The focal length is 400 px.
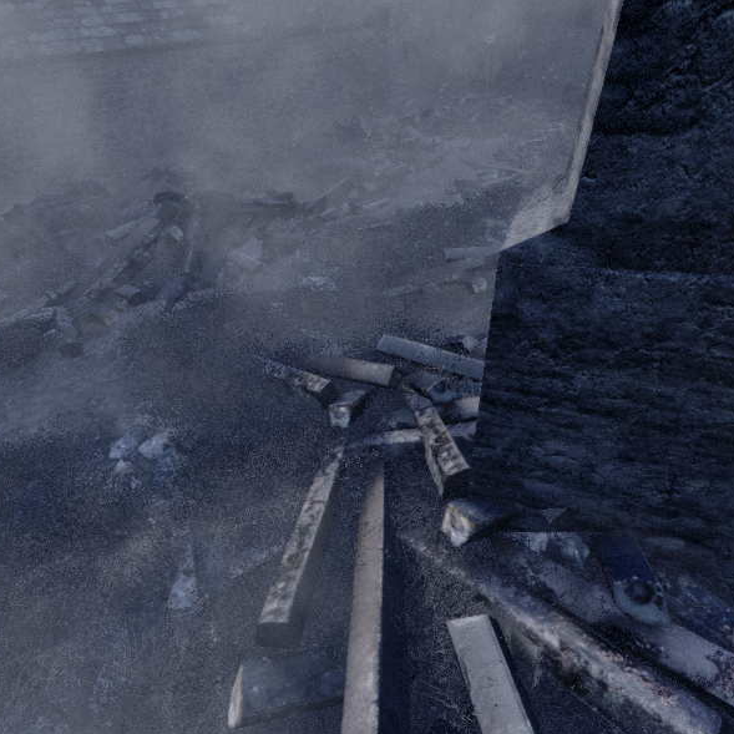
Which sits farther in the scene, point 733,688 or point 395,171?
point 395,171

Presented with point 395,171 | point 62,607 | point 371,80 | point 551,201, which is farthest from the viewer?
point 371,80

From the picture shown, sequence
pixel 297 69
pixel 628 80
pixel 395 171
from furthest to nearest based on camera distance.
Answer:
1. pixel 297 69
2. pixel 395 171
3. pixel 628 80

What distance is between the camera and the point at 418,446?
3.17m

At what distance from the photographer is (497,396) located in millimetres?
2023

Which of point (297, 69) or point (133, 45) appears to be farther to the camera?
point (297, 69)

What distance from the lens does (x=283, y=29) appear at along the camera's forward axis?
1124 centimetres

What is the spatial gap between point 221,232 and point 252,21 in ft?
27.9

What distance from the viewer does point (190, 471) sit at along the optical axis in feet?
11.2

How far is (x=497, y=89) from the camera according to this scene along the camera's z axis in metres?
13.7

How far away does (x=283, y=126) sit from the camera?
514 inches

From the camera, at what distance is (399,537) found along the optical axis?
108 inches

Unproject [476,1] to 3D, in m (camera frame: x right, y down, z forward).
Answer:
(3.97, -13.23, 14.52)

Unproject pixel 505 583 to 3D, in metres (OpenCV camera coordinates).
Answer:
(0.84, 1.31, 2.42)

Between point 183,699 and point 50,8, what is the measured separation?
47.8ft

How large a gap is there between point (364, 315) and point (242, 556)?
283cm

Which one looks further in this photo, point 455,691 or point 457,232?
point 457,232

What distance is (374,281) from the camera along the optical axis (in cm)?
543

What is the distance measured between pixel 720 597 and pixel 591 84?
2.65 meters

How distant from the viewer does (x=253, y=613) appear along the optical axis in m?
2.49

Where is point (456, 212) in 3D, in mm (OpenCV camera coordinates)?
(1585, -2735, 7086)

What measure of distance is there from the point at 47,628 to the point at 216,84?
13574mm

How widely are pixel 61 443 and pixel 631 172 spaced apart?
4645 millimetres
